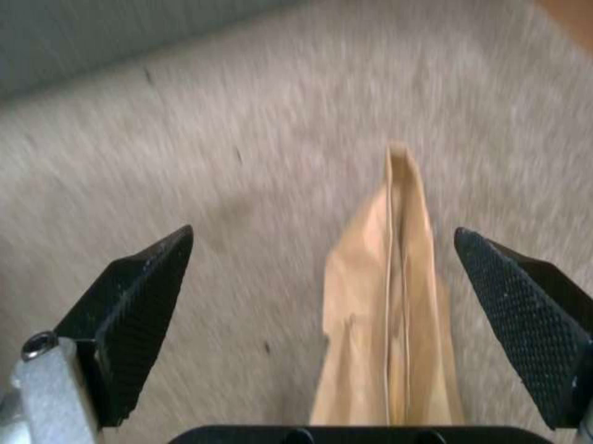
- Tell me the distance between the camera and the point at (536, 338).
- Approx. 0.081 meters.
